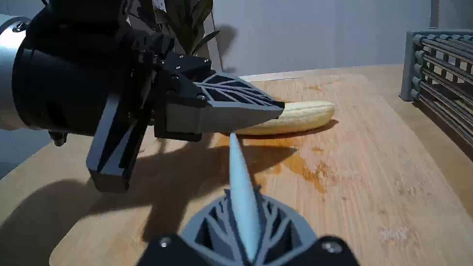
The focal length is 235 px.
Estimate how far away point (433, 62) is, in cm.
22.4
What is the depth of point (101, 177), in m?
0.10
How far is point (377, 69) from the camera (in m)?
0.43
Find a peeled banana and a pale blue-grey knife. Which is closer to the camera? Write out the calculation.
Peeled banana: at (304, 116), depth ≈ 21.3 cm
Pale blue-grey knife: at (238, 178), depth ≈ 11.7 cm
Comparison: 11.7 < 21.3
Closer to the camera: pale blue-grey knife
